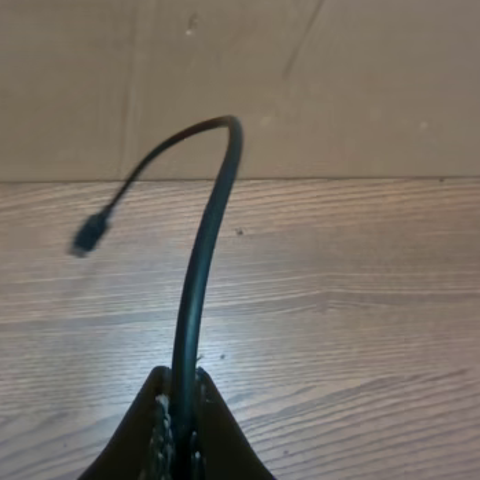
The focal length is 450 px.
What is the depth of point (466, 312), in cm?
54.7
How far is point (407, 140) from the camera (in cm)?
53.8
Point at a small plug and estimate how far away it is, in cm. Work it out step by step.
Pixel: (94, 227)
Edge pixels: (76, 255), (105, 211)
Apparent span = √((105 - 76)² + (255 - 211)²) = 53 px
Actual span ≈ 6.1 cm
Depth = focal length × actual span / apparent span = 450 × 6.1 / 53 = 51.8 cm
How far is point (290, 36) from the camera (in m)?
0.374
